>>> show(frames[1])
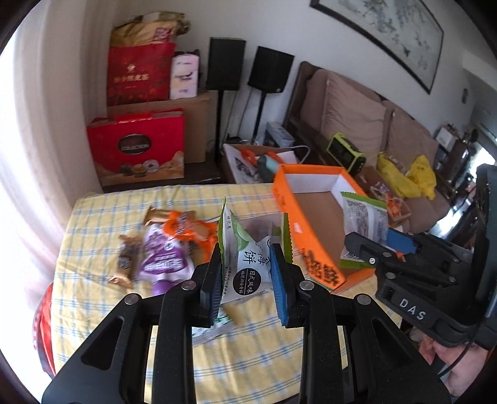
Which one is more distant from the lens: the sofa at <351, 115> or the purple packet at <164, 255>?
the sofa
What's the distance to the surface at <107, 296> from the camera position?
189 millimeters
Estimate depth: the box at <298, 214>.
287 millimeters
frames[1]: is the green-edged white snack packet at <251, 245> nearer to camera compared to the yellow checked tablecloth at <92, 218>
yes
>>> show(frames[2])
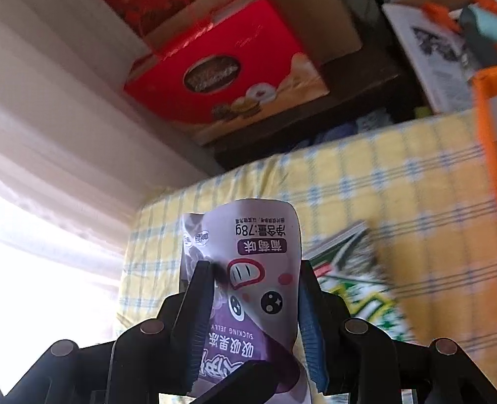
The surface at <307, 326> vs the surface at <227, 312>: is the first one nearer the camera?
yes
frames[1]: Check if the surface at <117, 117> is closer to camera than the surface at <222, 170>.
yes
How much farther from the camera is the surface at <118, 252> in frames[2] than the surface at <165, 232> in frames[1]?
182 millimeters
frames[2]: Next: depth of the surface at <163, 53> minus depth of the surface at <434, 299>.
307 millimeters
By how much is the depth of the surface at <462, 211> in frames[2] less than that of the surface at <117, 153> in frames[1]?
311 millimeters
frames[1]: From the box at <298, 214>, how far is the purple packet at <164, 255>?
204 millimeters
